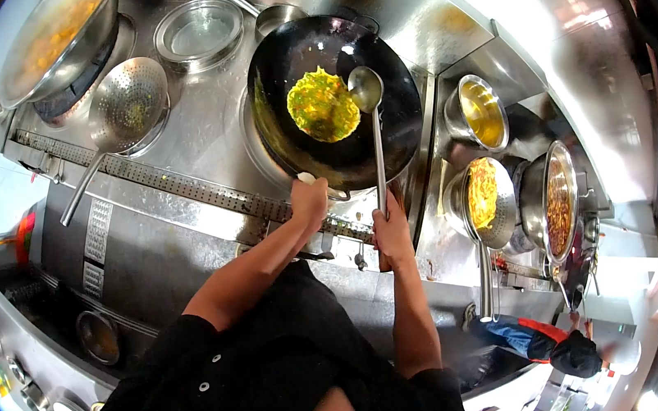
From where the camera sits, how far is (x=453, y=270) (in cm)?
83.9

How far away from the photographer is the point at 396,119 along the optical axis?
2.264 feet

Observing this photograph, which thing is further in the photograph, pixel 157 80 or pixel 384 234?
pixel 157 80

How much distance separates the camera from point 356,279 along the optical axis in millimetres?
1596

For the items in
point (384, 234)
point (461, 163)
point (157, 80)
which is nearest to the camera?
point (384, 234)

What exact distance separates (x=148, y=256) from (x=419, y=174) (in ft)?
4.848

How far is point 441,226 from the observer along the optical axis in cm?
82.0

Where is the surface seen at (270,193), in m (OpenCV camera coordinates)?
(-0.169, -0.034, 0.726)

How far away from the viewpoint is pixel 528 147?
1.119 meters

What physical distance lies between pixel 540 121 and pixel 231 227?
4.893ft

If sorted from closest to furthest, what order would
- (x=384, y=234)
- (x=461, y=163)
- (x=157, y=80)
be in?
1. (x=384, y=234)
2. (x=157, y=80)
3. (x=461, y=163)

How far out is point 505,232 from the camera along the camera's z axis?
28.26 inches

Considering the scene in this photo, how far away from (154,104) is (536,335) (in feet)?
8.369

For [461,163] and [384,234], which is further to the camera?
[461,163]

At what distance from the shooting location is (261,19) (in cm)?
65.6

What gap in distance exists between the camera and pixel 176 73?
2.078 feet

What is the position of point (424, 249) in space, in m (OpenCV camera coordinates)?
(0.319, 0.147, 0.795)

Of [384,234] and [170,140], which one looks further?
[170,140]

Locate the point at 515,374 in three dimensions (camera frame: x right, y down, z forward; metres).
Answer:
(1.564, 1.405, 1.304)

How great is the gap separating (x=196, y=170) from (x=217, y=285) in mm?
448

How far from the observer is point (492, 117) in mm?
794

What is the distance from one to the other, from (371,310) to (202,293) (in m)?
1.476

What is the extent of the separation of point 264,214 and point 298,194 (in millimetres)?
275
